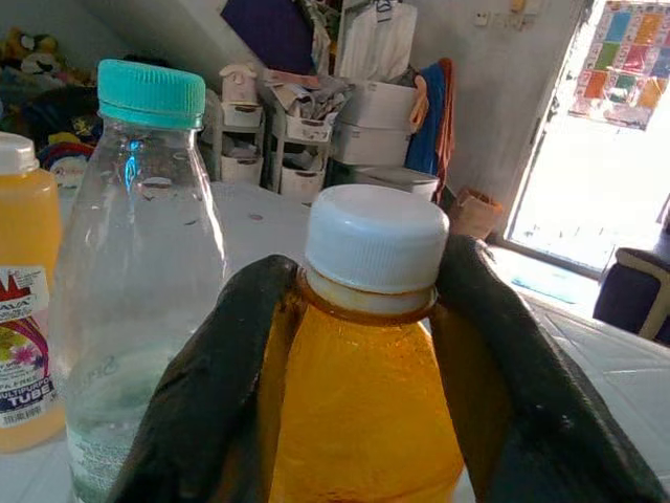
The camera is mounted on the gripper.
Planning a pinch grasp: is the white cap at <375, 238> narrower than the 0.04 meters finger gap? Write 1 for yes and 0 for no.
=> 1
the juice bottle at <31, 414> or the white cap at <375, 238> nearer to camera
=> The white cap.
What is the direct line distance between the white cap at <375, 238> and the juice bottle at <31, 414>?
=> Approx. 25.7 centimeters.
